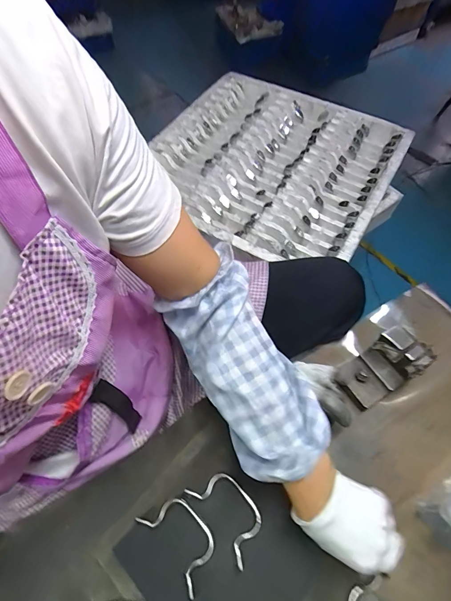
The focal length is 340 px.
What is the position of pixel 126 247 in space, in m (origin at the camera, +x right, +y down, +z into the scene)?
(-0.087, -0.046, 0.293)

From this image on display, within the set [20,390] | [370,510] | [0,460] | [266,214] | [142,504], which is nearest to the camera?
[20,390]

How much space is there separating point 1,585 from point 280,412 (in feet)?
1.21

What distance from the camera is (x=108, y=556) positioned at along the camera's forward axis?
0.38 metres

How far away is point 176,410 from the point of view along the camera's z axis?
1.655 ft

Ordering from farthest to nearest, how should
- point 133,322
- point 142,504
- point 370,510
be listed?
point 133,322 > point 142,504 > point 370,510

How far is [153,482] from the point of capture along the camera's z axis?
41.4cm

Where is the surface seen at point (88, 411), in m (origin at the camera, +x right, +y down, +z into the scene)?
(-0.158, 0.128, 0.386)

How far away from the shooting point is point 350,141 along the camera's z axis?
83.3 cm

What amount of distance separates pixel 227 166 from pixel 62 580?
30.20 inches

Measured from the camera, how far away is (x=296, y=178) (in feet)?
2.52

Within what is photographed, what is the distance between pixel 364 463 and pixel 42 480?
382 millimetres

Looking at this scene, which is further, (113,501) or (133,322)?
(133,322)

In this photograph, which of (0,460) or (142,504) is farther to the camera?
(142,504)

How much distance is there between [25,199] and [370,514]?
39.3cm

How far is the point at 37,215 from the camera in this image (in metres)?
0.22

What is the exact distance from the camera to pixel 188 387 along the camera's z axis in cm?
52.7

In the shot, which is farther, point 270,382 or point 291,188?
point 291,188

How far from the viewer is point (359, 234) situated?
2.258ft

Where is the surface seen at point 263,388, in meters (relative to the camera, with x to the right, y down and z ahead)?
(0.039, 0.090, 0.342)

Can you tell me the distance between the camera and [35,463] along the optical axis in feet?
1.20

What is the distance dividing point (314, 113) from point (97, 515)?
986 mm

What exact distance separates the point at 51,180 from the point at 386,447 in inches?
18.72
